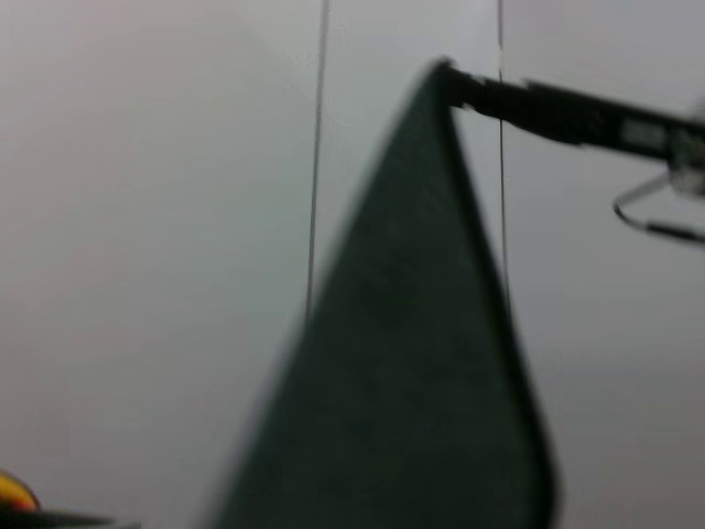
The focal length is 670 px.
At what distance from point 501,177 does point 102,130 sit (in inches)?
23.38

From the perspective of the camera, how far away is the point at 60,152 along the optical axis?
496 millimetres

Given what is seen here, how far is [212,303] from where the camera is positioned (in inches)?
22.36

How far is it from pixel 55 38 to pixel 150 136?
0.096m

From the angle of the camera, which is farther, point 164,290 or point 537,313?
point 537,313

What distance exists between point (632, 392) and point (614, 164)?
11.93 inches

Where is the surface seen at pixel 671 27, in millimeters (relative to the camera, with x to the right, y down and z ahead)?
(445, -329, 924)

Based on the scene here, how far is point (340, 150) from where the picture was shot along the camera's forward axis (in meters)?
0.711

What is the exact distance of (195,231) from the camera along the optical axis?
56.7 cm

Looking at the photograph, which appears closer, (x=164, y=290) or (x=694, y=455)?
(x=164, y=290)

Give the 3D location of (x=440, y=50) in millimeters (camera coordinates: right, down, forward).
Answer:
(124, -286, 885)

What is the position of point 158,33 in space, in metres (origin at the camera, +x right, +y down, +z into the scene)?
(-0.156, -0.195, 0.563)

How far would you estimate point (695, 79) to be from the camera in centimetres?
88.3

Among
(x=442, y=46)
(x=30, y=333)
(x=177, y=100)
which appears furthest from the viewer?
(x=442, y=46)

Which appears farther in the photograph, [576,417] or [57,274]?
[576,417]

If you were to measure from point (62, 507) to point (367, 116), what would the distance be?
0.493m

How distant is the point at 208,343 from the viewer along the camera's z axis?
55.9 cm

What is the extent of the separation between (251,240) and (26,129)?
0.667 ft

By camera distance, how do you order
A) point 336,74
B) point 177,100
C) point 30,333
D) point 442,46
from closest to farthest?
point 30,333 < point 177,100 < point 336,74 < point 442,46

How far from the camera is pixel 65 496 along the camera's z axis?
46.4cm

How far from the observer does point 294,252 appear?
643mm

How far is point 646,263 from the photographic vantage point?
85.6cm

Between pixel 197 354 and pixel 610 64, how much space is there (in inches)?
28.78
